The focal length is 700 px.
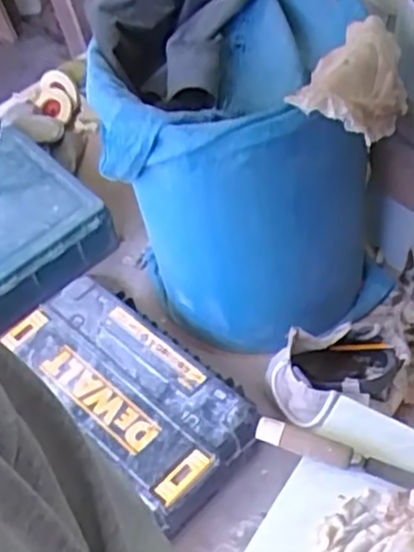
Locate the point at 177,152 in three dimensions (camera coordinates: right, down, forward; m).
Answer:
(-0.033, -0.144, 0.877)

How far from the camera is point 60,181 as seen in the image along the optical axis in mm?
1434

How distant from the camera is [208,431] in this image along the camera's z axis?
1.03 m

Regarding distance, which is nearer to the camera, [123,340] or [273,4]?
[273,4]

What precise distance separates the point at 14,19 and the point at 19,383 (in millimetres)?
2610

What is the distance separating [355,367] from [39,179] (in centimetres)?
72.0

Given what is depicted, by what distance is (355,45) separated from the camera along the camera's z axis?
919 millimetres

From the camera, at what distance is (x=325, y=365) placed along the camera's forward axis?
1.16 metres

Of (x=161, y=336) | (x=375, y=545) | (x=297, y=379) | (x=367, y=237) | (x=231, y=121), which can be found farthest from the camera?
(x=367, y=237)

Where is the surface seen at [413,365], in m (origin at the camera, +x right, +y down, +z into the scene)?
(0.351, 0.151, 1.159)

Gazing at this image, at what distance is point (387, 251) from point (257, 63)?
1.392 ft

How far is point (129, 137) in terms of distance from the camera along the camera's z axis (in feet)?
2.96

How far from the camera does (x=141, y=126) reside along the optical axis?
88.3 cm

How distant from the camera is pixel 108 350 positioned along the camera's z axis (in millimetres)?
1147

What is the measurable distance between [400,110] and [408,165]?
213mm

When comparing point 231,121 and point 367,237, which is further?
point 367,237

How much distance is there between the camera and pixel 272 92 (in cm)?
107.0

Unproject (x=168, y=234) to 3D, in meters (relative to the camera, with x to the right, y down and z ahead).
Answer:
(-0.056, -0.059, 1.073)

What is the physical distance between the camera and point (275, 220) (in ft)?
3.31

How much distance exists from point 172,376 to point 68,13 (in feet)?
4.97

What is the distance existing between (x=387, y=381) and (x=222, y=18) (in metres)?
0.58

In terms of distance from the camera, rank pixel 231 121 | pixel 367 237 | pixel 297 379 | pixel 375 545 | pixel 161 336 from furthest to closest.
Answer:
pixel 367 237 → pixel 161 336 → pixel 297 379 → pixel 231 121 → pixel 375 545
